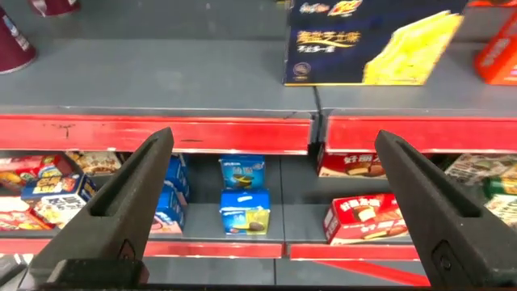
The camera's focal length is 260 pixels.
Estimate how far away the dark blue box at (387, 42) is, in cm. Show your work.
True size ≈ 15.3 cm
Opposite edges: (287, 42), (448, 42)
Size in the image = 448 - 287 = 161 px
Distance from the camera = focal length × true size / size in the image = 260 × 15.3 / 161 = 24.7 cm
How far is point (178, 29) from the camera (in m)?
0.386
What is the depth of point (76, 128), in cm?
28.0
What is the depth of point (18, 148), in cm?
28.9
